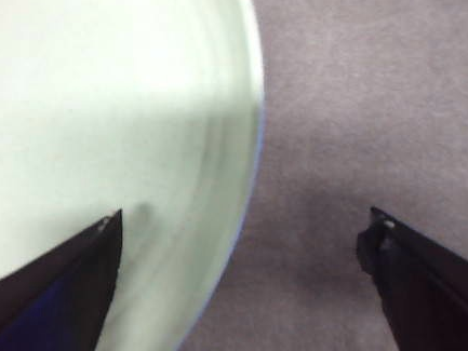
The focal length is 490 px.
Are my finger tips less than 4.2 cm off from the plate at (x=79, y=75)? No
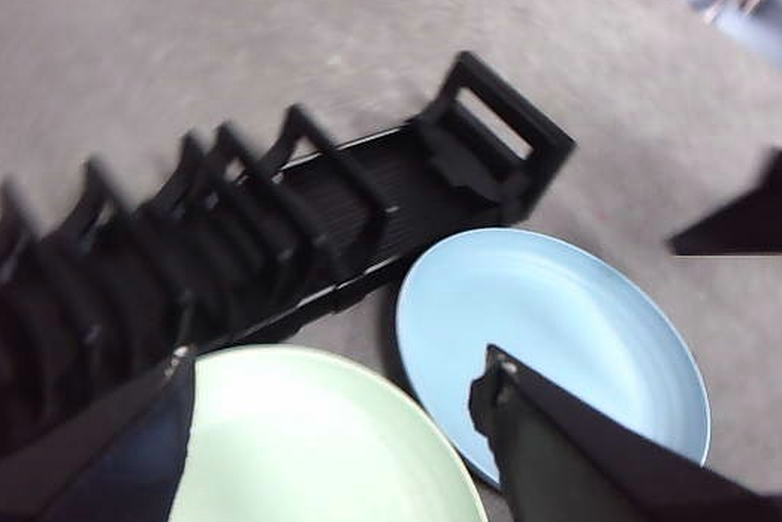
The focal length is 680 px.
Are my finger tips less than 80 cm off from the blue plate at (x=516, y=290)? Yes
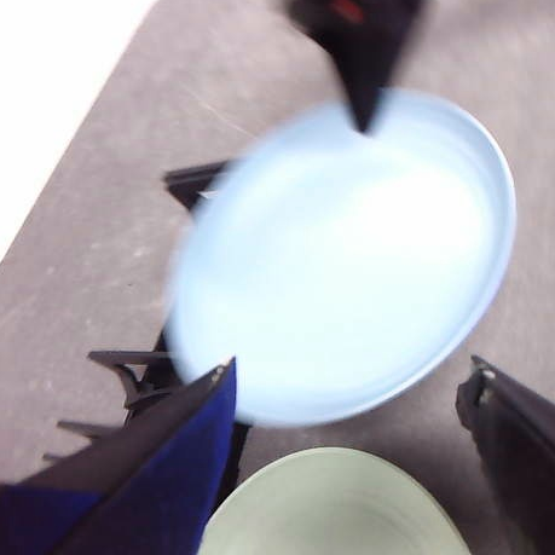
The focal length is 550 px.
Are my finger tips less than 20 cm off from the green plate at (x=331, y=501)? No
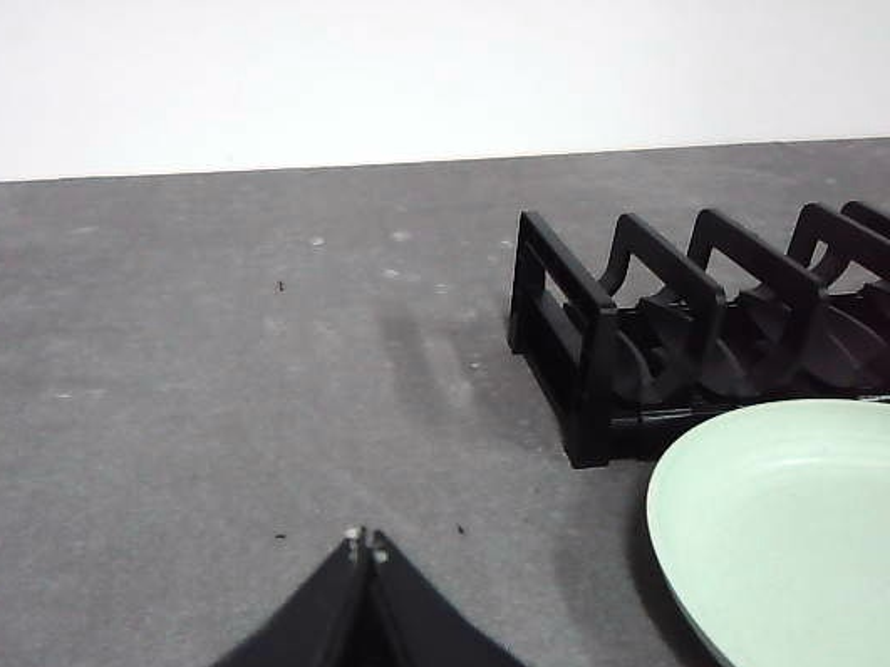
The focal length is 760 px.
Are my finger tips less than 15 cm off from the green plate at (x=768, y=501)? No
